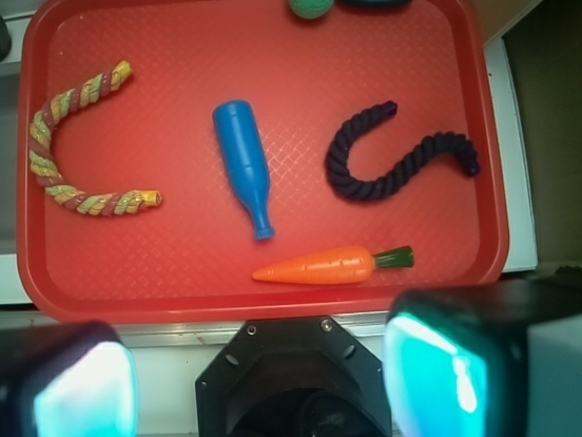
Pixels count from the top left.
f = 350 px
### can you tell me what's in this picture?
a robot gripper is over a red tray holding two pieces of twisted rope, a blue bottle, a toy carrot, and a green ball and a dark object at the top edge.

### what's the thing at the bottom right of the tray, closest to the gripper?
an orange toy carrot with a green top

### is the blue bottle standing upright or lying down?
it's lying down on its side.

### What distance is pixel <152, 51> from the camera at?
0.301 metres.

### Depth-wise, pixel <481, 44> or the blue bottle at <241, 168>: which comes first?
The blue bottle at <241, 168>.

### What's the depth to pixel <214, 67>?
0.304 metres.

